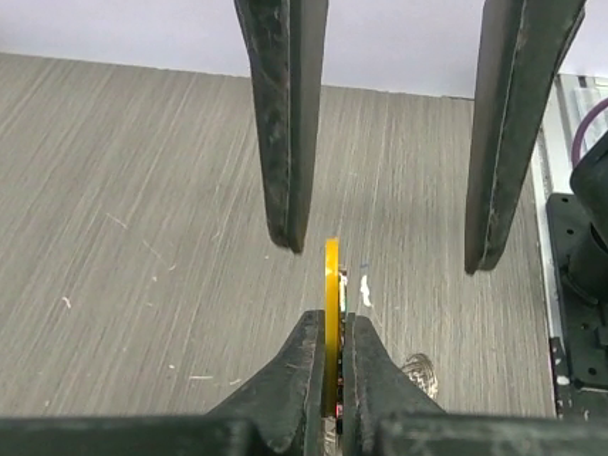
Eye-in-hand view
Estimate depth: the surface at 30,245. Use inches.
20.1 inches
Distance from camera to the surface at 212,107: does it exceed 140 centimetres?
No
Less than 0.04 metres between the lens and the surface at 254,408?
No
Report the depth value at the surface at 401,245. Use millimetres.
501 millimetres
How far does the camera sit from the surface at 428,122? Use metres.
0.614 metres
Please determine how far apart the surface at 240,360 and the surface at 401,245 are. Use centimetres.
17.7 centimetres
